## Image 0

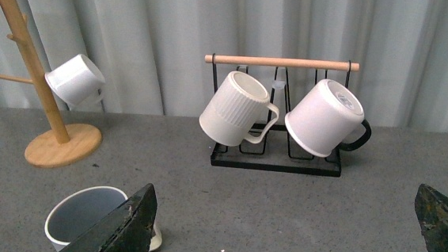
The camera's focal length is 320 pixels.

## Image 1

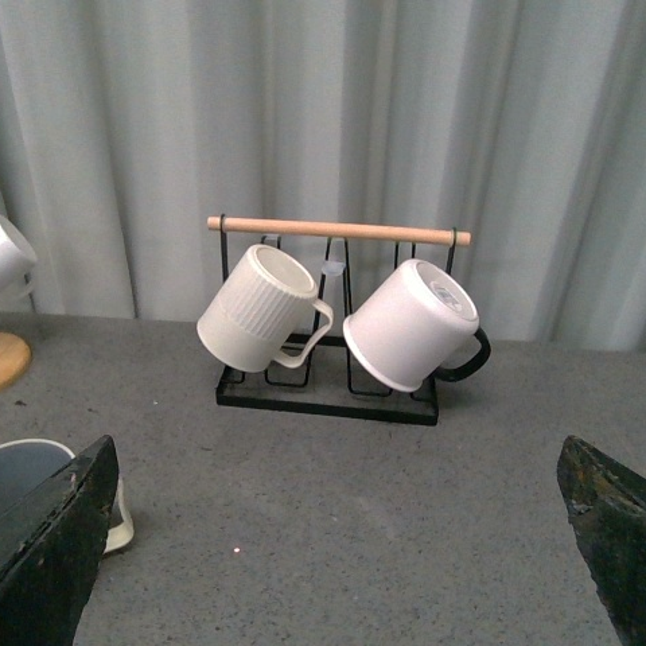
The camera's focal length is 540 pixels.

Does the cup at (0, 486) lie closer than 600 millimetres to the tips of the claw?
Yes

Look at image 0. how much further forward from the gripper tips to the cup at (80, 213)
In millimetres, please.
187 millimetres

